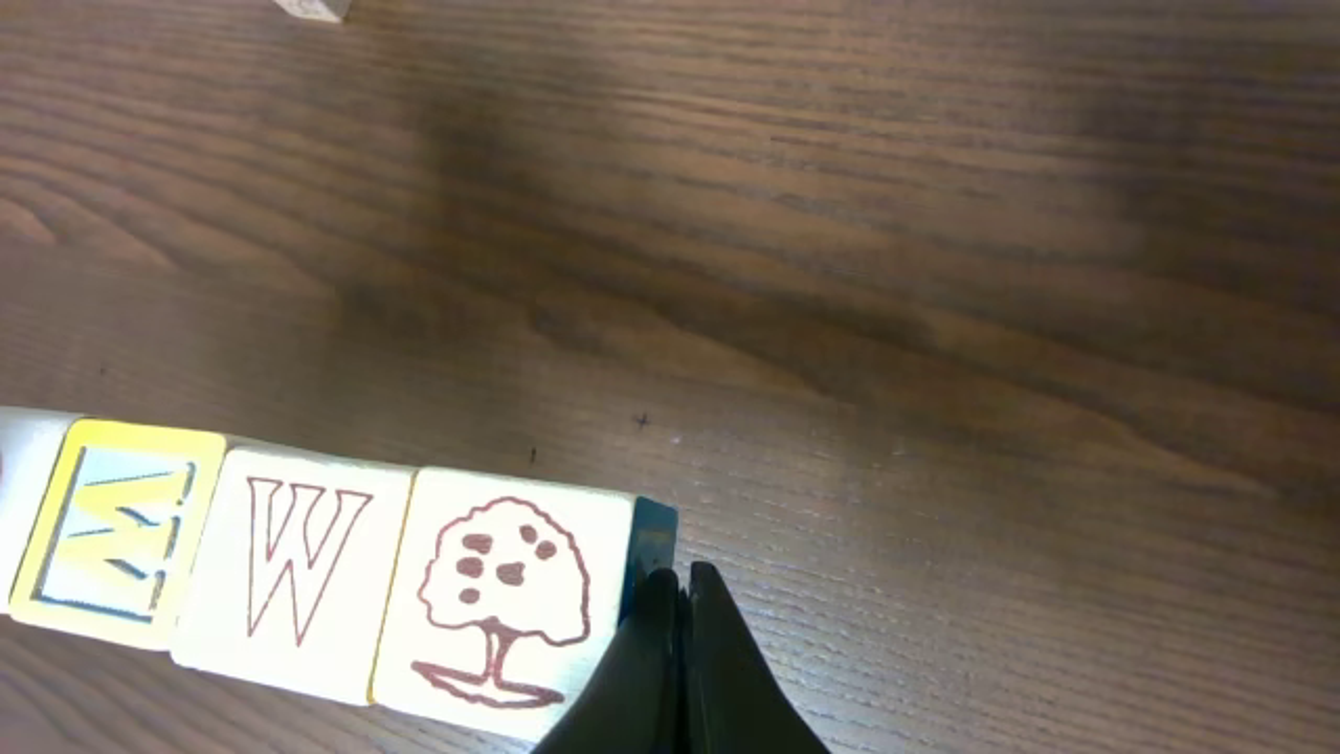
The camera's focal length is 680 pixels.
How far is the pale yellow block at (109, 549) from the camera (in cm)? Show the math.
Physical size ≈ 3.0 cm
Edge pixels: (86, 635), (145, 425)
Apparent size = √((145 − 86)² + (635 − 425)²) = 218 px
Depth = focal length × physical size ÷ apparent size = 680 × 3.0 ÷ 218 = 9.4 cm
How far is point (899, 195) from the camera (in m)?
0.201
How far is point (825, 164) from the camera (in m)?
0.209
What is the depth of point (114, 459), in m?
0.101
